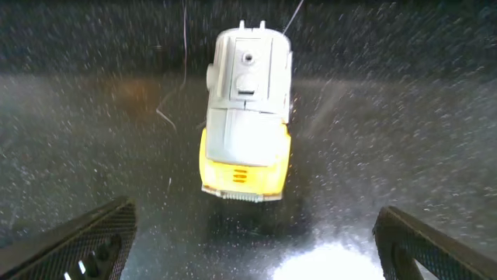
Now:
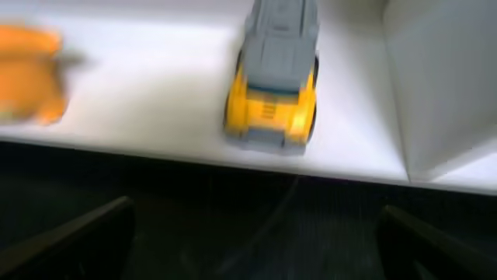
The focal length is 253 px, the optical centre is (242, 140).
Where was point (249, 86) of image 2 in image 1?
moved
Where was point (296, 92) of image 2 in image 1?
moved
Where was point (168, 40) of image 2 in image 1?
out of view
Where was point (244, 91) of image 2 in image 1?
moved
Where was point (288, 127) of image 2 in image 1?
moved
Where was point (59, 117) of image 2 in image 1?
out of view
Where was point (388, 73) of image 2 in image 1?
out of view
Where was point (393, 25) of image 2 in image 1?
out of view
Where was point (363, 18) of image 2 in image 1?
out of view
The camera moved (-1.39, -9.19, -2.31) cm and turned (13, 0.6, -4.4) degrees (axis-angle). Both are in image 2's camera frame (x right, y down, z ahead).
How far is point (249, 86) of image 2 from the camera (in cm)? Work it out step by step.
In image 1: it moved, so can't triangulate
Depth: about 14.0 cm
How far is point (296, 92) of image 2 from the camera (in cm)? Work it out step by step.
In image 1: it moved, so can't triangulate
Depth: about 13.8 cm
